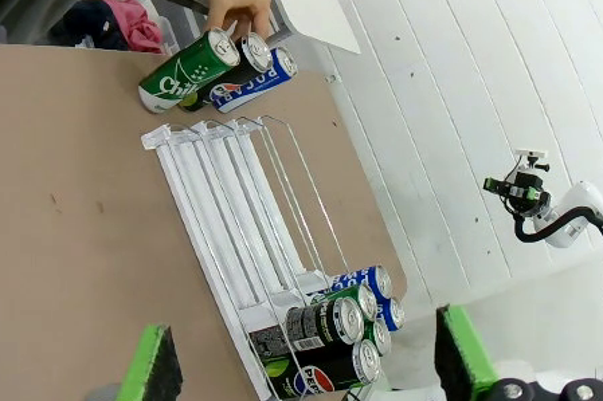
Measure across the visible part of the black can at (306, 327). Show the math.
True size: about 13.7 cm
Edges: (250, 337), (362, 319)
Size in pixels = sqrt((362 - 250)^2 + (337 - 319)^2) = 113 px
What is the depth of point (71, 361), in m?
0.369
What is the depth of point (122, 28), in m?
1.690
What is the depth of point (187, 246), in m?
0.565
